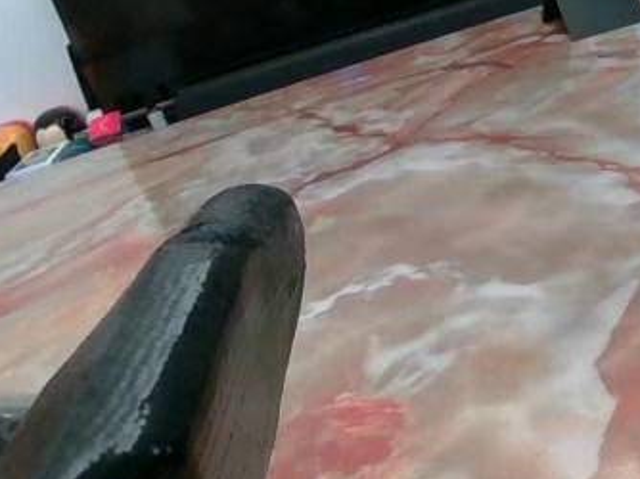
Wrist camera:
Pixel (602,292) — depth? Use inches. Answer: around 11.4 in
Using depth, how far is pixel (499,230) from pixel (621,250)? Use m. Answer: around 0.068 m
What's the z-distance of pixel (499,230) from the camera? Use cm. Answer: around 36.6 cm
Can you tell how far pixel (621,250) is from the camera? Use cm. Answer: around 31.2 cm
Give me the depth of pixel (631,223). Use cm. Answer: around 32.9 cm
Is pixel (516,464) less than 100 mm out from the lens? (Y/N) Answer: N
